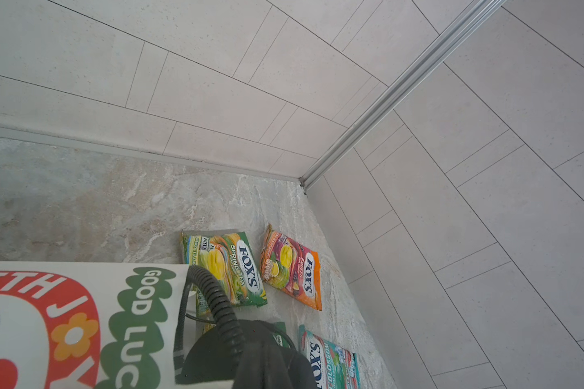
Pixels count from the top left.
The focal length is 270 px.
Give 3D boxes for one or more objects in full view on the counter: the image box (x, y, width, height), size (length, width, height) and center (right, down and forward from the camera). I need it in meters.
1. orange candy bag: [261, 225, 61, 86], [0.154, 0.101, 0.039], [-0.003, 0.150, 0.575] m

